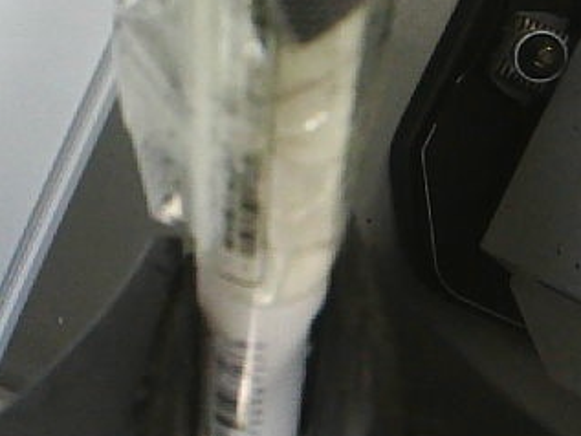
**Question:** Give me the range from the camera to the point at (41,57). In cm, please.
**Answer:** roughly 32.2 centimetres

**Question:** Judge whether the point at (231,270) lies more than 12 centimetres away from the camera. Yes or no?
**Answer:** no

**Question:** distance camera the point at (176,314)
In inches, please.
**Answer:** roughly 3.7 inches

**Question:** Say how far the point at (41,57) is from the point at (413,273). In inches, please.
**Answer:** roughly 25.9 inches

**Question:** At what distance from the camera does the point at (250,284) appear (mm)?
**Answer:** roughly 91 millimetres

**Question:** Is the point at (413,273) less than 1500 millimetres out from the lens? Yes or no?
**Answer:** yes

